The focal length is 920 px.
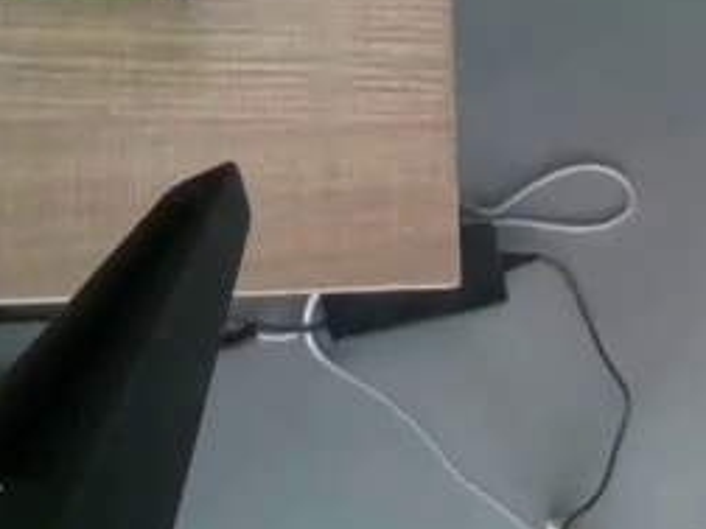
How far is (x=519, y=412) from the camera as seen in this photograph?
3.440 feet

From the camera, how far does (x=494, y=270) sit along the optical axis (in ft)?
3.408

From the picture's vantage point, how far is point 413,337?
1033 millimetres

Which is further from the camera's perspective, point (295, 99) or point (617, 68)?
point (617, 68)

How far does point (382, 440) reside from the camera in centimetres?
103.2

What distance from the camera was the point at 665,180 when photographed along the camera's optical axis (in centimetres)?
106.6

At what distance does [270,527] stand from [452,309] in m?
0.306

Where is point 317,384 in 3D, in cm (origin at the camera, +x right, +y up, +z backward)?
(-3.0, -13.0, -102.6)

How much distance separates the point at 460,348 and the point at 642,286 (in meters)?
0.236

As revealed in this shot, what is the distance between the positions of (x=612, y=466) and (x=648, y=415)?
75 millimetres

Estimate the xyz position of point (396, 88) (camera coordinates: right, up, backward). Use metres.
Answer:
(0.017, 0.064, -0.332)

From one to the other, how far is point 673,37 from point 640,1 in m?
0.061

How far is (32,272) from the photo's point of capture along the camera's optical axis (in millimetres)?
317

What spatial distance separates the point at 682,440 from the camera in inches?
41.84

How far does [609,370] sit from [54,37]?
0.865 metres

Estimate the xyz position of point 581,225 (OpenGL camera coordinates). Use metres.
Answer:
(0.273, 0.047, -1.053)

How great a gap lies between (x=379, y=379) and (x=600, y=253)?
11.74 inches

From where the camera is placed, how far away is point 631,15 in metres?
1.075

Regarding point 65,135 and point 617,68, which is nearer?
point 65,135

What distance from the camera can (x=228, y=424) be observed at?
1029 millimetres
